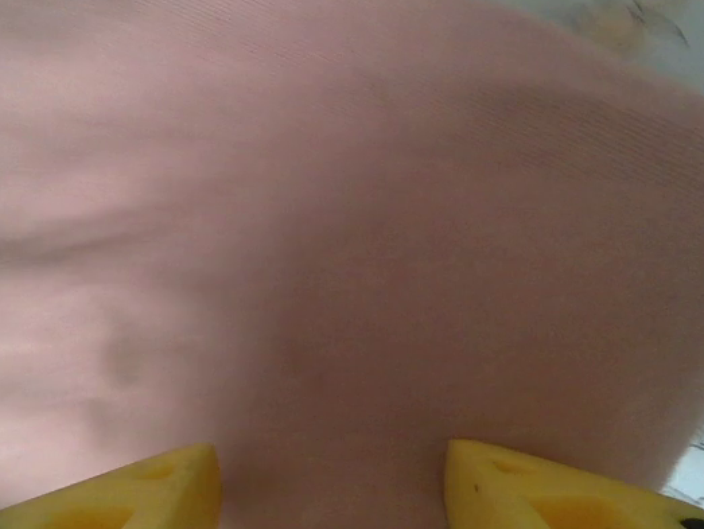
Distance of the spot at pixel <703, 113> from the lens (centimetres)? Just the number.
9
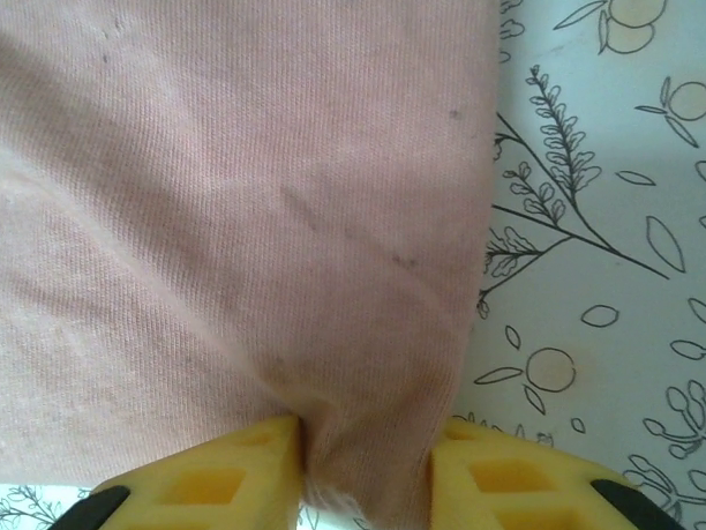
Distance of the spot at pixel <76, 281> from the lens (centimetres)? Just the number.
9
